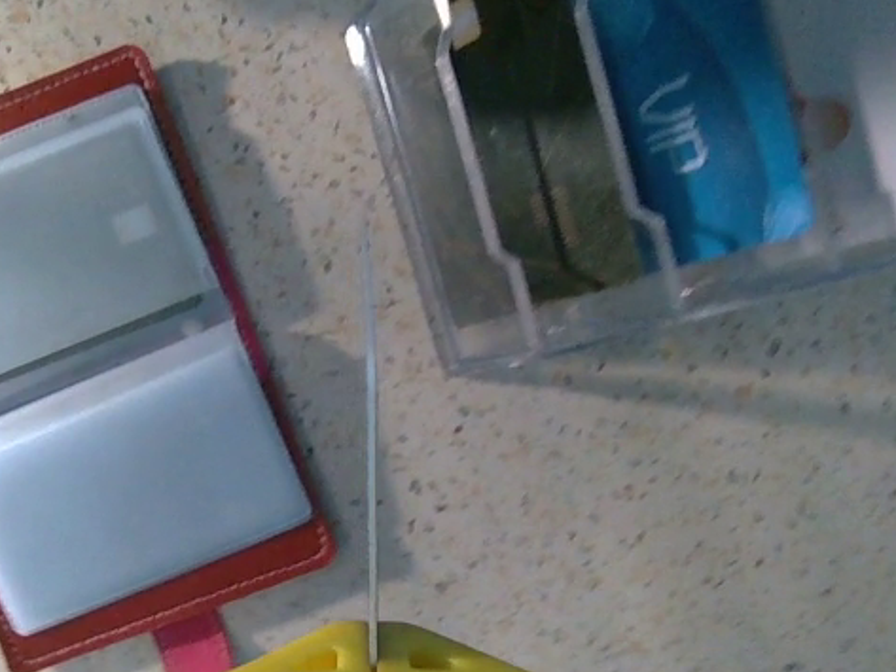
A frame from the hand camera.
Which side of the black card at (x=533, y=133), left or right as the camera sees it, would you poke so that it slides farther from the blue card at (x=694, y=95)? right
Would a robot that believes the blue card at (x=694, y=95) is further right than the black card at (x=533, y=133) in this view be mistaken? no
